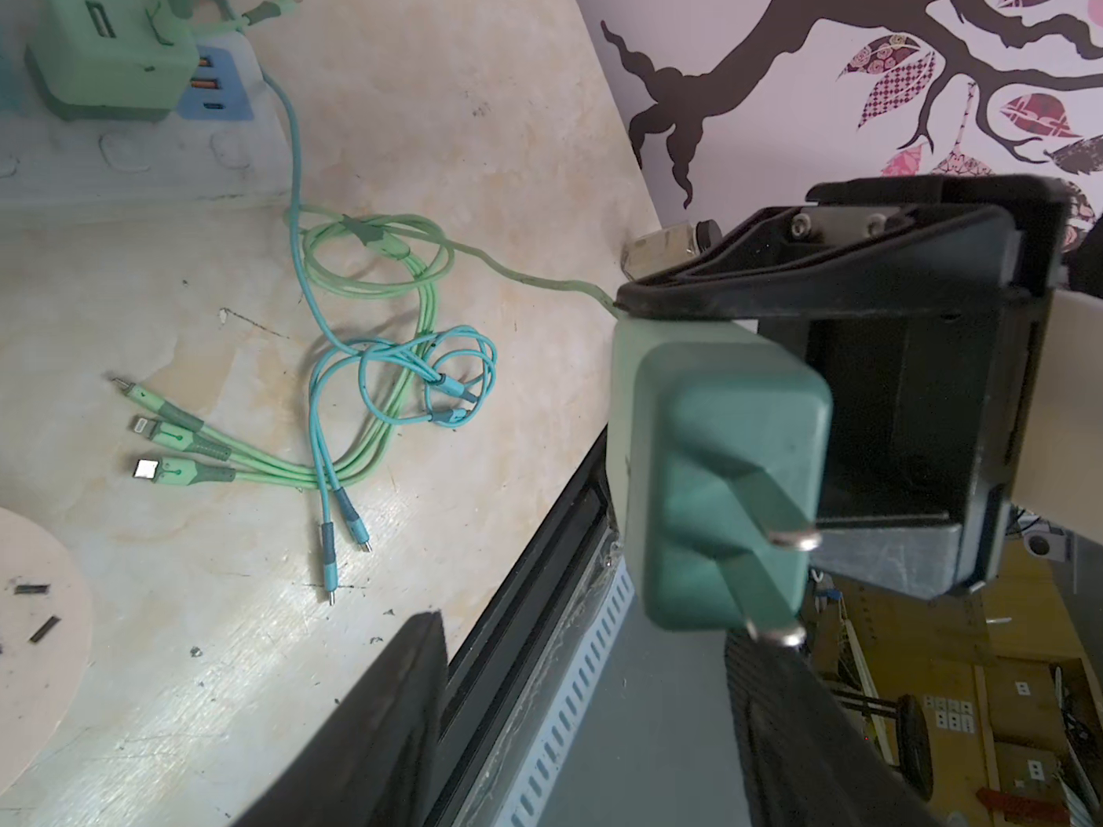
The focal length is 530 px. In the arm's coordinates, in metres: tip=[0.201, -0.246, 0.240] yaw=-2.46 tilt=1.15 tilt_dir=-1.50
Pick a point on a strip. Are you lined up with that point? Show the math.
Strip: at (24, 169)
Where the gripper would land, going straight down: (164, 600)
Offset right in the image ≈ -0.086 m
Offset up in the image ≈ 0.141 m
Image right, in the arm's axes = (cos(yaw), sin(yaw)) = (cos(-2.46), sin(-2.46)) = (-0.777, -0.630)
Image up, in the arm's axes = (-sin(yaw), cos(yaw)) = (0.630, -0.777)
Move = offset right × image right + offset up × image up = -0.086 × (-0.777, -0.630) + 0.141 × (0.630, -0.777) = (0.156, -0.055) m
Target = tip + move = (0.201, -0.246) + (0.156, -0.055) = (0.357, -0.301) m
Distance to move = √(0.156² + (-0.055)²) = 0.165 m
Lined up (within 0.02 m)? 0.165 ≥ 0.02, so no
